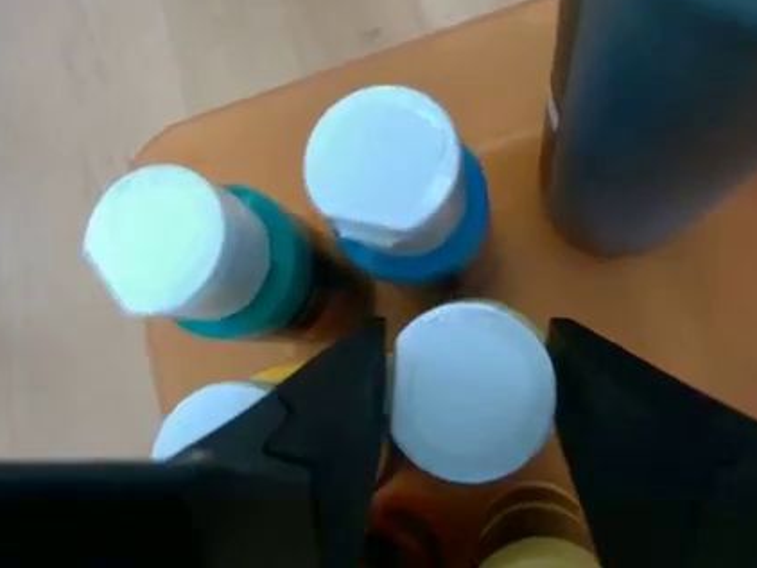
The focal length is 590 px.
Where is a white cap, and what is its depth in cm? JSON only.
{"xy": [176, 242], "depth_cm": 9.8}
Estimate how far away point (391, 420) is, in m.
0.093
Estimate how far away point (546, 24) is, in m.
0.204
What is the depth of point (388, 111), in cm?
9.6
